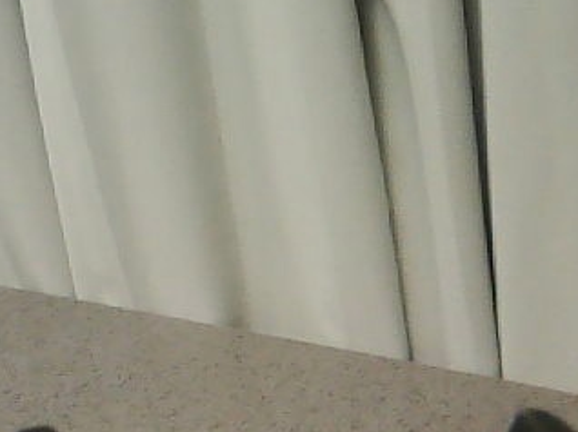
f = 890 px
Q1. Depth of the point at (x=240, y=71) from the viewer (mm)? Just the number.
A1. 719

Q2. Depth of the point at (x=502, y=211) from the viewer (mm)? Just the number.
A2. 604

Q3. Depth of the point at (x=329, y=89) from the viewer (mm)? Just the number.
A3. 646

